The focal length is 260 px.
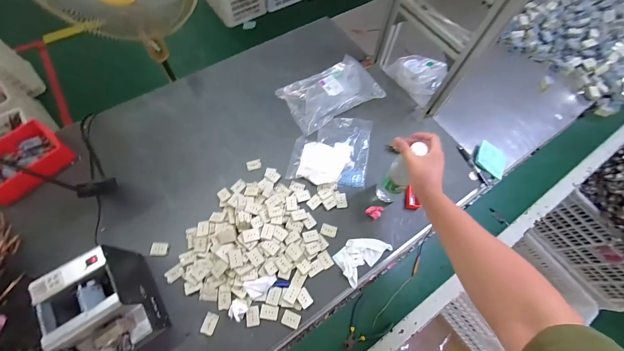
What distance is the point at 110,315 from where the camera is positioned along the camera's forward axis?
0.475 m

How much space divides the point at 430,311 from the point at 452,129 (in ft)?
1.812

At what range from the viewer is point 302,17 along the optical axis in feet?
6.590

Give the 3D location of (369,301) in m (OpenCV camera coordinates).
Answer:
(0.135, 0.296, 0.618)

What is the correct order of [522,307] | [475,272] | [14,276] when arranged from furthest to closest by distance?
[14,276], [475,272], [522,307]

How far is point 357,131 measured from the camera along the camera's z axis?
0.749 meters

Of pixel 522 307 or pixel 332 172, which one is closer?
pixel 522 307

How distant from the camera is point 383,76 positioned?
0.841 m

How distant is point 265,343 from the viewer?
1.785 feet

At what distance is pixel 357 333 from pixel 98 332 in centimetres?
50.0

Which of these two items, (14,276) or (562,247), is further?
(562,247)

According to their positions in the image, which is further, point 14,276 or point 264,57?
point 264,57

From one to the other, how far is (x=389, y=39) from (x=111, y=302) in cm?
92.5

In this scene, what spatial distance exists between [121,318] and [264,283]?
10.48 inches

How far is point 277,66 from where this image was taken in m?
0.905

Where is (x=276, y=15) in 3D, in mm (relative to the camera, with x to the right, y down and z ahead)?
(-270, -1207, 1982)

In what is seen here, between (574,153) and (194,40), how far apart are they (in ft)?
6.500

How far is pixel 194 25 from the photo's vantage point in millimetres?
1680

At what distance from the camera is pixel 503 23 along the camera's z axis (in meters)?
0.524

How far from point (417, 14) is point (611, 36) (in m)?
0.705

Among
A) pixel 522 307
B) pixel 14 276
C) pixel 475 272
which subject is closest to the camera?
pixel 522 307

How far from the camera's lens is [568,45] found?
2.790ft

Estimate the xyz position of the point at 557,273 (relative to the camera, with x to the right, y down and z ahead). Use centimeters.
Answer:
(97.8, 38.9, 104.5)
